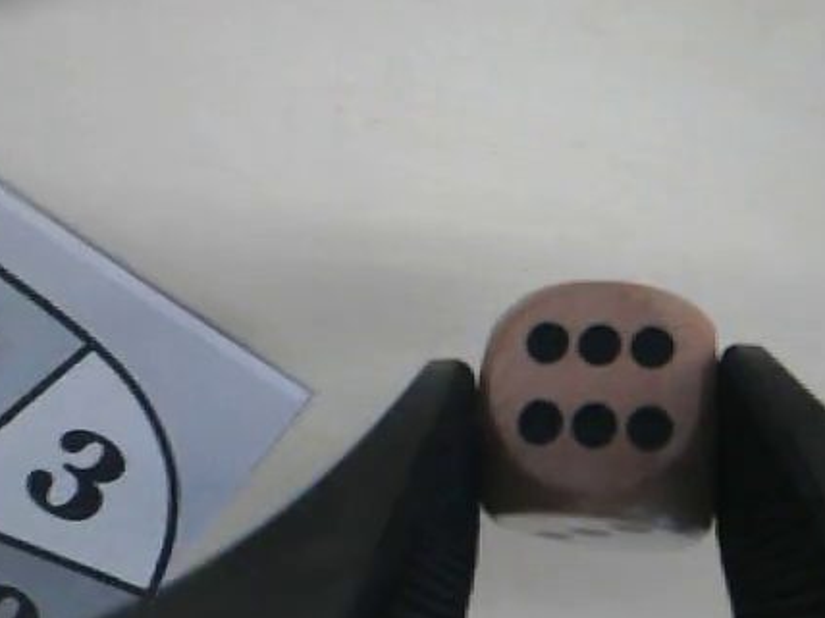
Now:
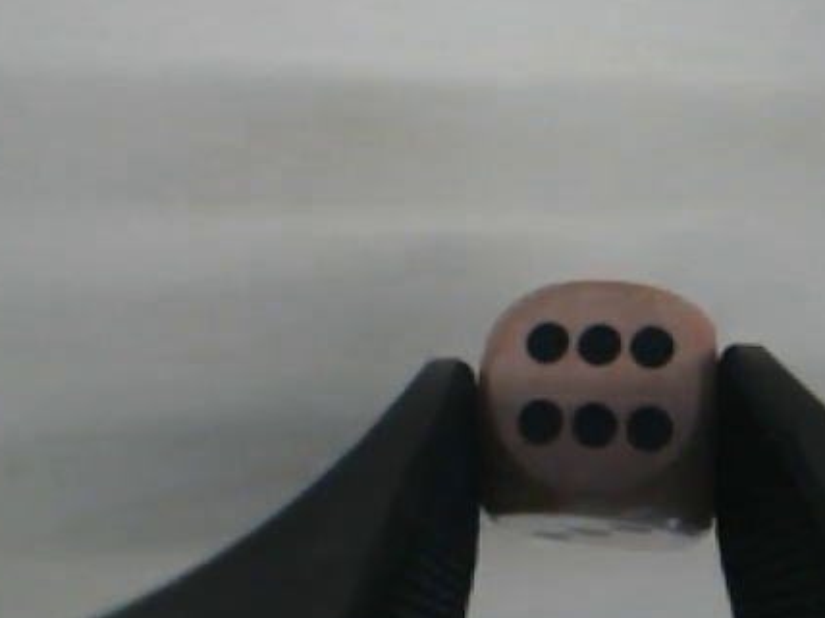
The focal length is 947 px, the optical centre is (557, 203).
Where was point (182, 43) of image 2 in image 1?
[511, 176]
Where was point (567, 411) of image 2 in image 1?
moved
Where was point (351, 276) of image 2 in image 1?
hidden
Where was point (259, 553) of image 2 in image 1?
on the gripper
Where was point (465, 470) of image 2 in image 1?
on the gripper
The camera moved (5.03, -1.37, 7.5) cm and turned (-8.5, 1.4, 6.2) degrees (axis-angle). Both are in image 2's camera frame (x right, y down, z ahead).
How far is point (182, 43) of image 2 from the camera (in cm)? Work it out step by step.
In image 1: (511, 176)
Lens distortion: small
Without the rotation = (511, 176) rotated by (8.5, -1.4, -6.2) degrees = (477, 40)
Disparity in x = 477 - 182 = 295 px
Pixels from centre = 477 - 557 = -80 px
Depth = (focal length * move right - pixels from centre * move ahead) / disparity = (947 * 5.03 - (-80) * 7.5) / 295 = (4763.41 - (-600)) / 295 = 5363.41 / 295 = 18.2 cm
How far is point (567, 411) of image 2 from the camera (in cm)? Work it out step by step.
In image 1: it moved, so can't triangulate
Depth: about 11.2 cm
